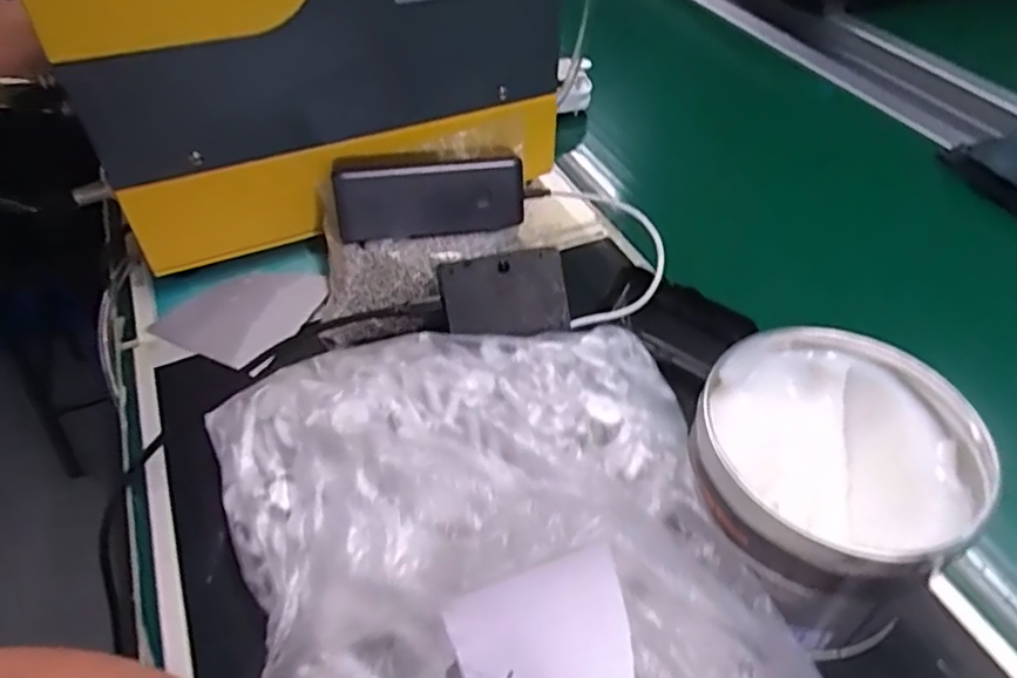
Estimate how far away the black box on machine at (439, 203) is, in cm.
46.5
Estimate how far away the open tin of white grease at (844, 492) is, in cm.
34.1
